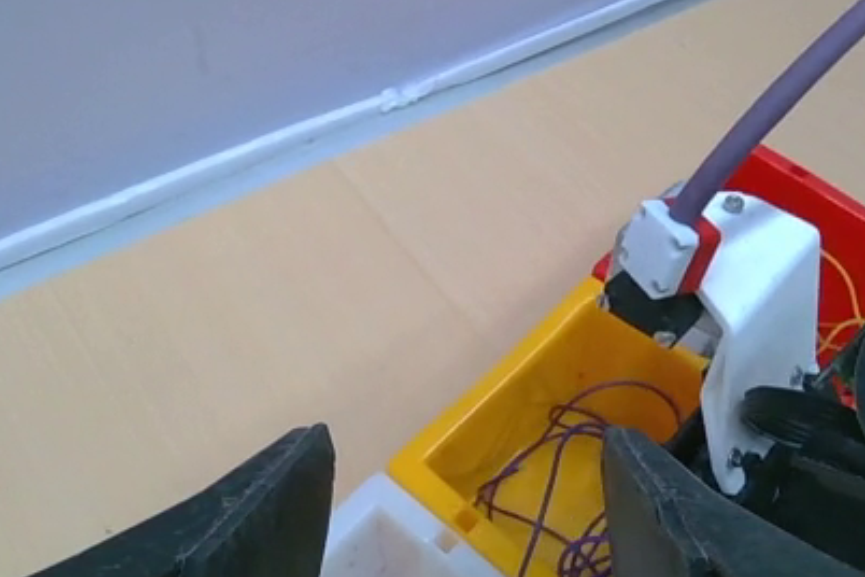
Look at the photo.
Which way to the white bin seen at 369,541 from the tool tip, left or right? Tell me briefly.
left
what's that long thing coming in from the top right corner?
a thick purple-grey cable or tube
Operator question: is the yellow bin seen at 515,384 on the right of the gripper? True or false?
True
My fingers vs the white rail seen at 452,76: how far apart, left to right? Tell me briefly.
Just about 22 mm to the left.
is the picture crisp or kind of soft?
it's a bit soft and grainy, but the main objects are still easy to make out.
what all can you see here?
there are yellow, red and white bins, some purple and yellow cord, a white bracket with a thick cable, dark gripper fingers, a tan surface and a white strip along a wall.
